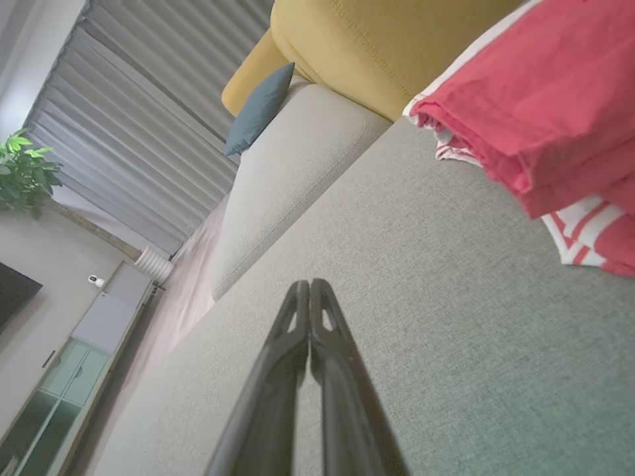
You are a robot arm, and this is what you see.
The Euclidean distance from the potted plant seen at (12, 172) to the spot at (350, 49) measures 3.574 m.
The Euclidean distance from the spot at (483, 28) to the blue pillow seen at (260, 109) measures 1.331 m.
The Euclidean distance from the spot at (49, 422) to the spot at (391, 182) measures 2.571 m.
The Euclidean distance from the spot at (152, 270) to the spot at (403, 195) measures 3.616 m.
From where the picture was taken, the blue pillow seen at (260, 109) is about 1.671 m away.
